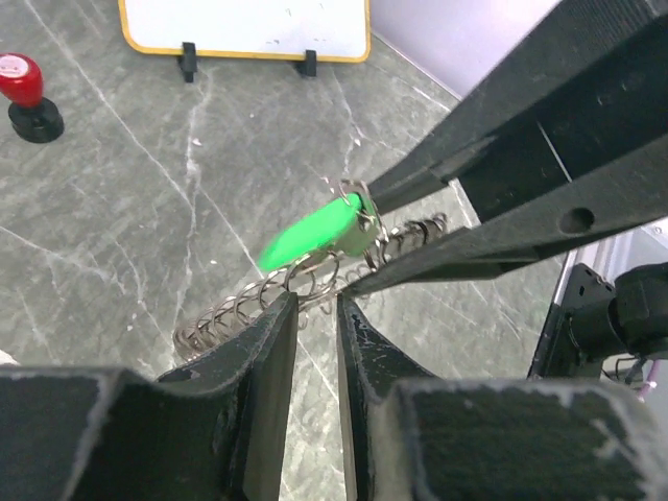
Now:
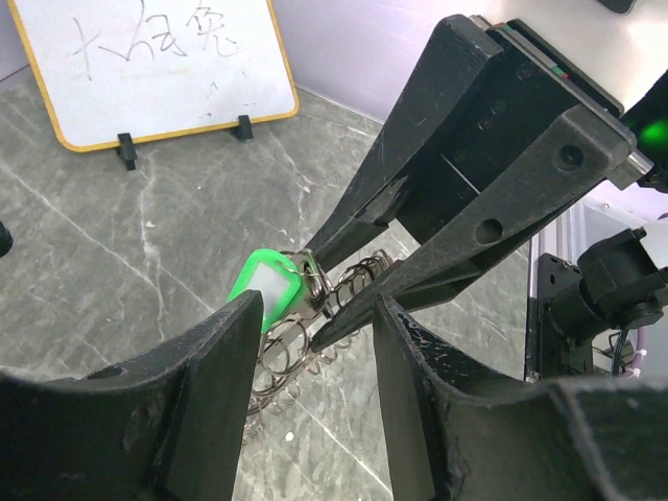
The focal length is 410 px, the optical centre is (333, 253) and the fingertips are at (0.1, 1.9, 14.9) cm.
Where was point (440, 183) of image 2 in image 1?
[524, 153]
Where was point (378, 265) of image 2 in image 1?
[435, 227]
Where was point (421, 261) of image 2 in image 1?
[490, 234]
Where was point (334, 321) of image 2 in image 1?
[378, 274]
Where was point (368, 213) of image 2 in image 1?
[441, 167]
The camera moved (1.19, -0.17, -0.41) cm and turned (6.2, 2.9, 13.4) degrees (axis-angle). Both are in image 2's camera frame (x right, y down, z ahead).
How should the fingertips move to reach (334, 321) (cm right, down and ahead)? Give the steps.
In image 1: (378, 274)
Lens distortion: small
Corrected for the turn = (378, 274) rotated by (-6.2, -2.9, -13.4) degrees = (366, 310)
Shift in x = 366 - 334 = 32 px
Pixels from centre = 366 - 333 = 33 px
Depth = (focal length * move right - pixels from centre * move ahead) / shift = (410 * 1.19 - 33 * (-0.41)) / 32 = (487.9 - (-13.53)) / 32 = 501.43 / 32 = 15.7 cm
Right of the camera = (x - centre x) * depth / focal length = (334 - 333) * 15.7 / 410 = 0.0 cm
Down from the camera = (y - centre y) * depth / focal length = (321 - 253) * 15.7 / 410 = 2.6 cm
From the fingertips = (right, down, depth) - fingertips = (0.0, 2.6, 15.7) - (0.1, 1.9, 14.9) = (-0.1, 0.7, 0.8) cm
Between the fingers? maybe
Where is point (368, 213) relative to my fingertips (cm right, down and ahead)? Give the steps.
In image 1: (441, 167)
Lens distortion: small
Corrected for the turn = (441, 167) rotated by (-6.2, -2.9, -13.4) degrees = (400, 193)
Shift in x = 400 - 368 = 32 px
Pixels from centre = 400 - 333 = 67 px
Depth = (focal length * move right - pixels from centre * move ahead) / shift = (410 * 1.19 - 67 * (-0.41)) / 32 = (487.9 - (-27.47)) / 32 = 515.37 / 32 = 16.1 cm
Right of the camera = (x - centre x) * depth / focal length = (368 - 333) * 16.1 / 410 = 1.4 cm
Down from the camera = (y - centre y) * depth / focal length = (213 - 253) * 16.1 / 410 = -1.6 cm
From the fingertips = (right, down, depth) - fingertips = (1.4, -1.6, 16.1) - (0.1, 1.9, 14.9) = (1.3, -3.5, 1.2) cm
Between the fingers? no
